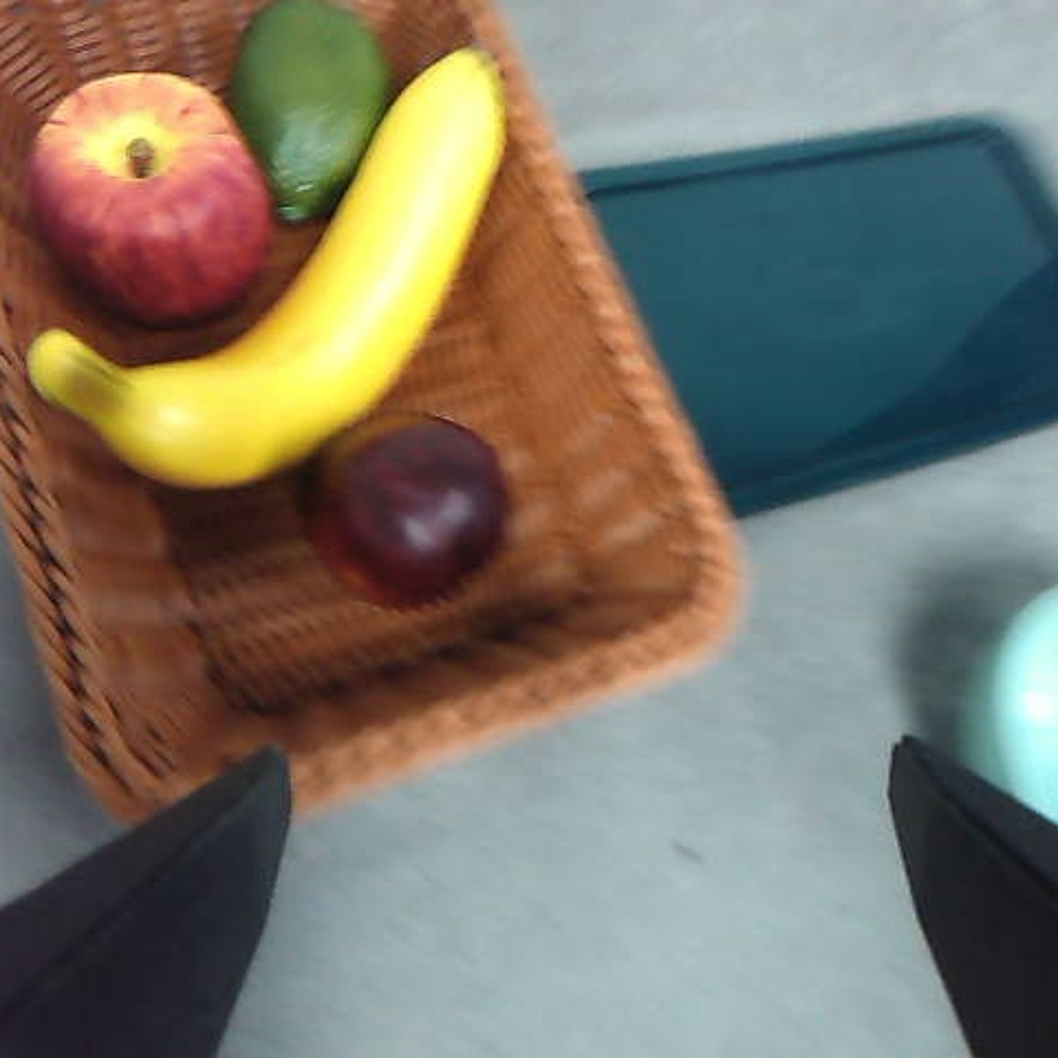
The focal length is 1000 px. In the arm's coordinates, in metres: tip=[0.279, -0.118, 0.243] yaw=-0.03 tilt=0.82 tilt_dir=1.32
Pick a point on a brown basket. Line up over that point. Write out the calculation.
Brown basket: at (620, 444)
Where the gripper would land: (441, 914)
Gap right in the image ≈ 0.047 m
Gap up in the image ≈ 0.143 m
Image right, in the arm's axes = (cos(yaw), sin(yaw)) = (cos(-0.03), sin(-0.03)) = (1.000, -0.030)
Image up, in the arm's axes = (-sin(yaw), cos(yaw)) = (0.030, 1.000)
Move = gap right * image right + gap up * image up = 0.047 * (1.000, -0.030) + 0.143 * (0.030, 1.000) = (0.051, 0.142) m
Goal = tip + move = (0.279, -0.118) + (0.051, 0.142) = (0.330, 0.024) m
Length of the move = sqrt(0.051^2 + 0.142^2) = 0.151 m
Lined up already (within 0.02 m)? 0.151 >= 0.02, so no
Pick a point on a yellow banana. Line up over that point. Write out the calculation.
Yellow banana: at (322, 309)
Where the gripper would land: (441, 914)
Gap right in the image ≈ -0.053 m
Gap up in the image ≈ 0.173 m
Image right, in the arm's axes = (cos(yaw), sin(yaw)) = (cos(-0.03), sin(-0.03)) = (1.000, -0.030)
Image up, in the arm's axes = (-sin(yaw), cos(yaw)) = (0.030, 1.000)
Move = gap right * image right + gap up * image up = -0.053 * (1.000, -0.030) + 0.173 * (0.030, 1.000) = (-0.048, 0.175) m
Goal = tip + move = (0.279, -0.118) + (-0.048, 0.175) = (0.231, 0.057) m
Length of the move = sqrt((-0.048)^2 + 0.175^2) = 0.181 m
Lined up already (within 0.02 m)? 0.181 >= 0.02, so no
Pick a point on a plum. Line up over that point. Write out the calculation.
Plum: at (408, 508)
Where the gripper would land: (441, 914)
Gap right in the image ≈ -0.022 m
Gap up in the image ≈ 0.102 m
Image right, in the arm's axes = (cos(yaw), sin(yaw)) = (cos(-0.03), sin(-0.03)) = (1.000, -0.030)
Image up, in the arm's axes = (-sin(yaw), cos(yaw)) = (0.030, 1.000)
Move = gap right * image right + gap up * image up = -0.022 * (1.000, -0.030) + 0.102 * (0.030, 1.000) = (-0.019, 0.103) m
Goal = tip + move = (0.279, -0.118) + (-0.019, 0.103) = (0.260, -0.015) m
Length of the move = sqrt((-0.019)^2 + 0.103^2) = 0.105 m
Lined up already (within 0.02 m)? 0.105 >= 0.02, so no
